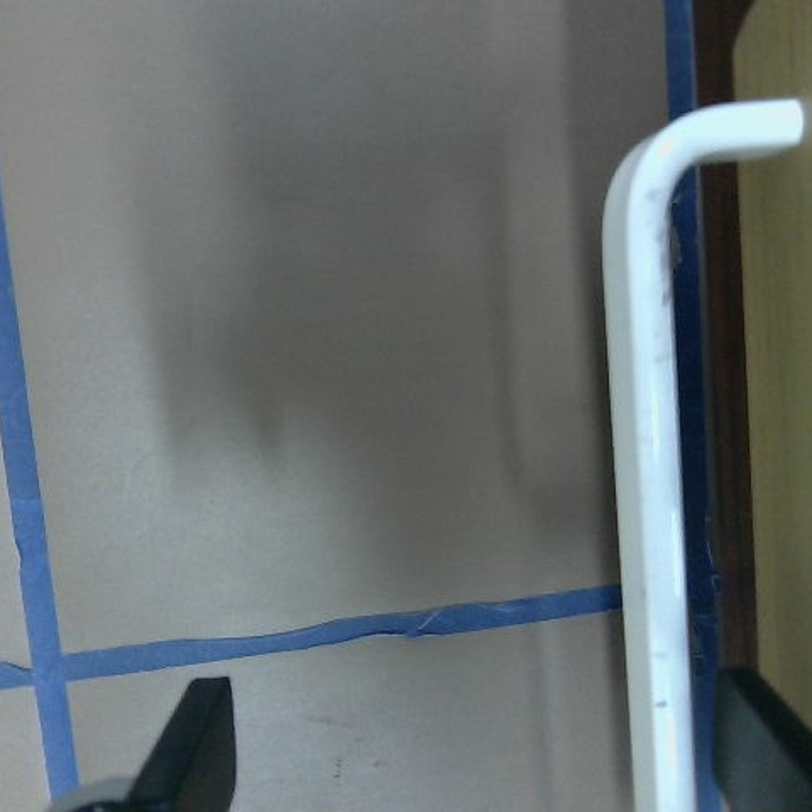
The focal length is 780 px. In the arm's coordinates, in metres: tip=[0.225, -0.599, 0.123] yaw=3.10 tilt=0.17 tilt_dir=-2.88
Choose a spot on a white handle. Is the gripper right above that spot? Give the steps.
White handle: at (738, 131)
Spot straight below the gripper: (386, 546)
Gap right in the image ≈ 0.044 m
Gap up in the image ≈ 0.105 m
Image right, in the arm's axes = (cos(yaw), sin(yaw)) = (cos(3.10), sin(3.10)) = (-0.999, 0.042)
Image up, in the arm's axes = (-sin(yaw), cos(yaw)) = (-0.042, -0.999)
Move = gap right × image right + gap up × image up = 0.044 × (-0.999, 0.042) + 0.105 × (-0.042, -0.999) = (-0.048, -0.103) m
Target = tip + move = (0.225, -0.599) + (-0.048, -0.103) = (0.177, -0.702) m
Distance to move = √((-0.048)² + (-0.103)²) = 0.114 m
Lined up (within 0.02 m)? 0.114 ≥ 0.02, so no
